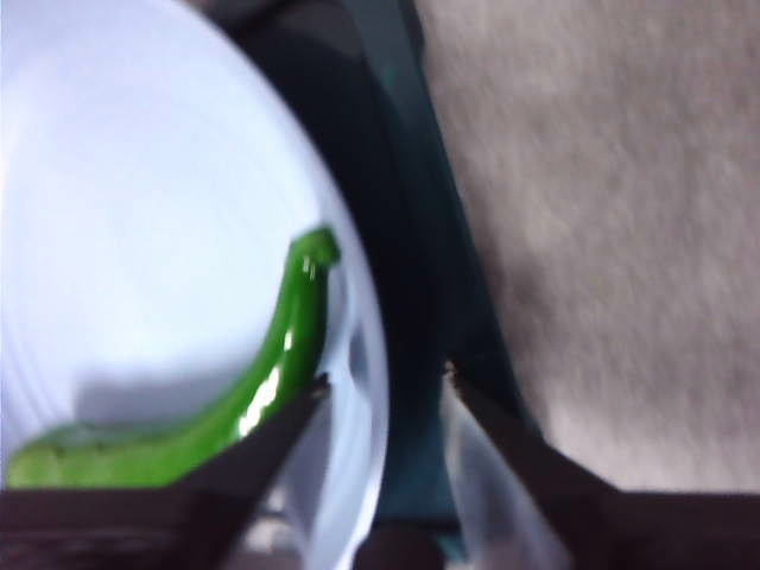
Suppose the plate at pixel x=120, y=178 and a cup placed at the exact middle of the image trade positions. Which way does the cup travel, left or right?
Left.
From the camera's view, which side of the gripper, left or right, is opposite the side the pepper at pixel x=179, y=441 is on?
Right.
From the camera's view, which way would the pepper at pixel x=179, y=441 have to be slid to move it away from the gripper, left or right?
Left.
